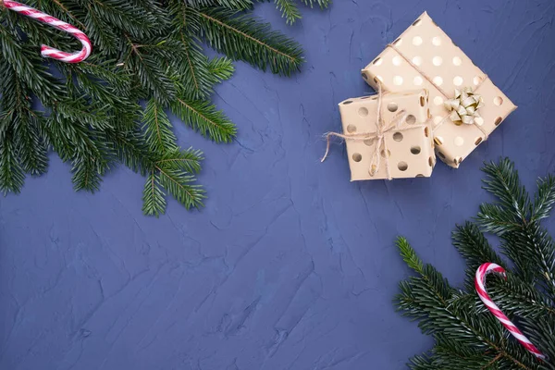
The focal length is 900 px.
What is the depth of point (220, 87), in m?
1.167
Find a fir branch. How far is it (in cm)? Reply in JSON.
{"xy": [249, 41], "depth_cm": 111.9}
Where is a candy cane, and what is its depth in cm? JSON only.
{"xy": [497, 310], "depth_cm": 108.5}
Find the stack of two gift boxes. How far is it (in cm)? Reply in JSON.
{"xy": [424, 104], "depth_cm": 107.5}
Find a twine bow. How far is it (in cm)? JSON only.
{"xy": [376, 136], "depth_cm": 108.5}
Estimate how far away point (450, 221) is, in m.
1.166
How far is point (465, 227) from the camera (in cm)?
114.6
